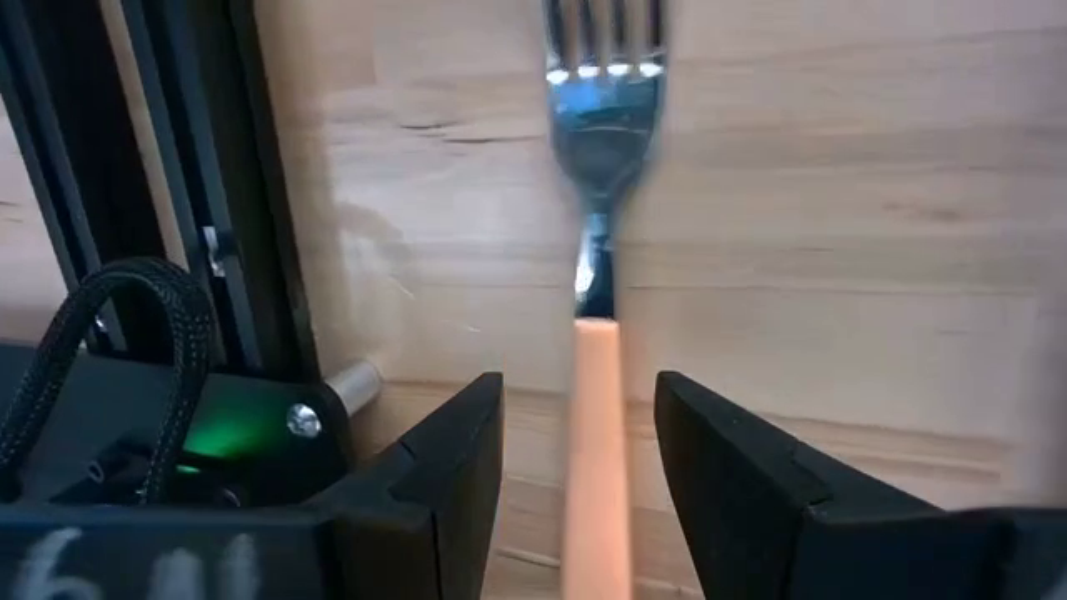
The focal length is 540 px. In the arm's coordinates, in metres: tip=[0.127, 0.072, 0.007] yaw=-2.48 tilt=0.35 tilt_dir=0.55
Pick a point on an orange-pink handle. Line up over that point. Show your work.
Orange-pink handle: at (599, 467)
Where the gripper would land: (605, 368)
Gap right in the image ≈ 0.000 m
Gap up in the image ≈ -0.025 m
Image right, in the arm's axes = (cos(yaw), sin(yaw)) = (cos(-2.48), sin(-2.48)) = (-0.789, -0.614)
Image up, in the arm's axes = (-sin(yaw), cos(yaw)) = (0.614, -0.789)
Move = gap right * image right + gap up * image up = 0.000 * (-0.789, -0.614) + (-0.025) * (0.614, -0.789) = (-0.015, 0.020) m
Goal = tip + move = (0.127, 0.072) + (-0.015, 0.020) = (0.112, 0.092) m
Length of the move = sqrt((-0.015)^2 + 0.020^2) = 0.025 m
Lined up already (within 0.02 m)? 0.025 >= 0.02, so no
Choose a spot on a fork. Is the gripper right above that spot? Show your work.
Fork: at (596, 284)
Where the gripper would land: (605, 368)
Gap right in the image ≈ -0.003 m
Gap up in the image ≈ 0.020 m
Image right, in the arm's axes = (cos(yaw), sin(yaw)) = (cos(-2.48), sin(-2.48)) = (-0.789, -0.614)
Image up, in the arm's axes = (-sin(yaw), cos(yaw)) = (0.614, -0.789)
Move = gap right * image right + gap up * image up = -0.003 * (-0.789, -0.614) + 0.020 * (0.614, -0.789) = (0.015, -0.014) m
Goal = tip + move = (0.127, 0.072) + (0.015, -0.014) = (0.142, 0.058) m
Length of the move = sqrt(0.015^2 + (-0.014)^2) = 0.021 m
Lined up (within 0.02 m)? 0.021 >= 0.02, so no
